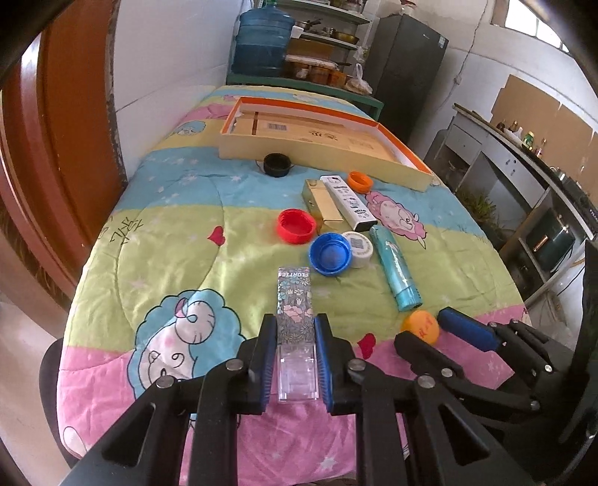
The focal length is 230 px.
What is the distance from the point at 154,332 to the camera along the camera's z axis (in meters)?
0.111

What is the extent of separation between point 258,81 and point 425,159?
5.084 feet

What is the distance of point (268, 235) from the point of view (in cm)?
17.7

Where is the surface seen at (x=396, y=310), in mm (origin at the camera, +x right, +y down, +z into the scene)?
(75, 37, 156)

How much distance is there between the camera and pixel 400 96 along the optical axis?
1589mm

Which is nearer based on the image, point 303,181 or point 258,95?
point 303,181

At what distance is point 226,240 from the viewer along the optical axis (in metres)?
0.165

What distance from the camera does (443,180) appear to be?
53.52 inches

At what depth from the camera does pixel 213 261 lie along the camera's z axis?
0.151 meters

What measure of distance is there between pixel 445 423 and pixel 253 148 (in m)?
0.273

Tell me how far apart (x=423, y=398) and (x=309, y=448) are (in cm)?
7.1

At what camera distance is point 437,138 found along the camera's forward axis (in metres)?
1.430

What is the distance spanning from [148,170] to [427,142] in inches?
98.62

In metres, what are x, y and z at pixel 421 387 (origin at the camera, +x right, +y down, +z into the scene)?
(0.043, 0.043, 0.061)

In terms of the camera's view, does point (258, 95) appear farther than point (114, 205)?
Yes

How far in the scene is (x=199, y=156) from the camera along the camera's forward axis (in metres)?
0.235

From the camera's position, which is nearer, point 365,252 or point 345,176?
point 365,252

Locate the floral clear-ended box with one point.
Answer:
(294, 299)
